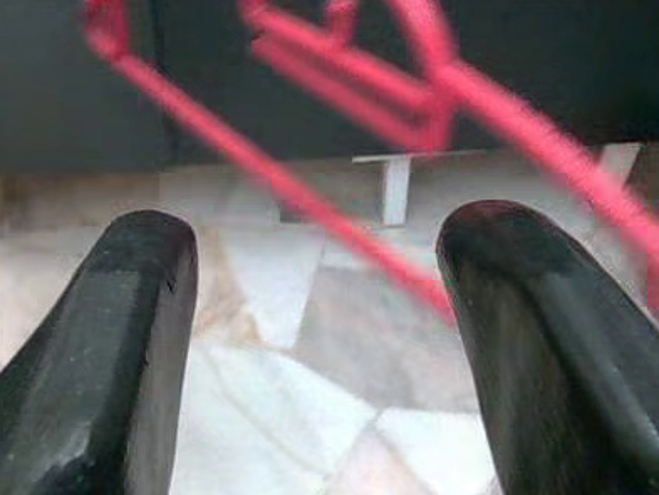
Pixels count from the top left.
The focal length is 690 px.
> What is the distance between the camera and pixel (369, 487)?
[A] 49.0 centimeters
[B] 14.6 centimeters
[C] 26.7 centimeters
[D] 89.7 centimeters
D
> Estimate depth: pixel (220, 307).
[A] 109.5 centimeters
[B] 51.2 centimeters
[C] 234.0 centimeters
A
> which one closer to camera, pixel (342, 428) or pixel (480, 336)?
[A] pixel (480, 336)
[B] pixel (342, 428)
A
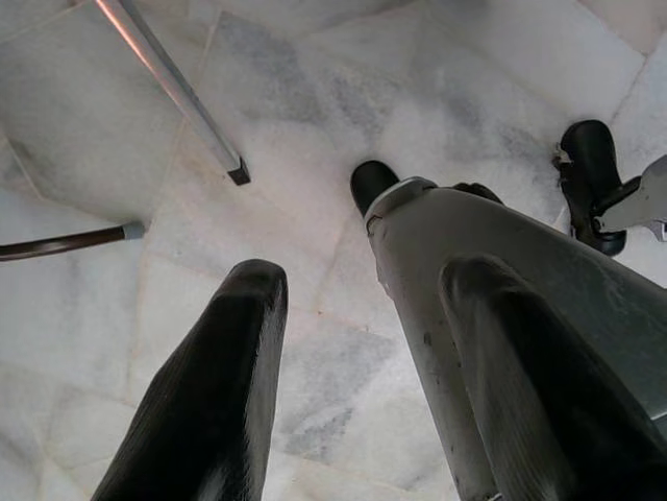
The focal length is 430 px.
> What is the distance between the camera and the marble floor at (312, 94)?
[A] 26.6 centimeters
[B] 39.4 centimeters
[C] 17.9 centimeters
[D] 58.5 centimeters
D
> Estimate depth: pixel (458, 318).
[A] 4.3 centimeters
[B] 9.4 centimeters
B
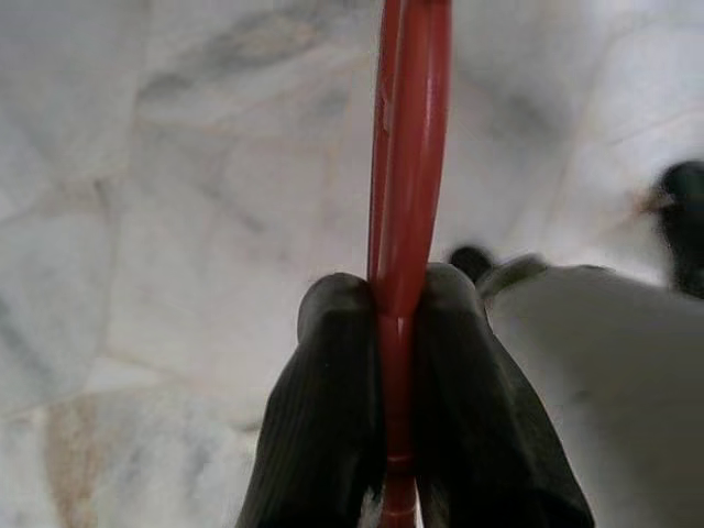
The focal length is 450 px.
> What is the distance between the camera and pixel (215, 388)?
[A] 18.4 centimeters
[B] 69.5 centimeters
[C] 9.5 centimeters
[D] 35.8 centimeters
B
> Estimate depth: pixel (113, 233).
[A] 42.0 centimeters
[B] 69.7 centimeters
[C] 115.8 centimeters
B
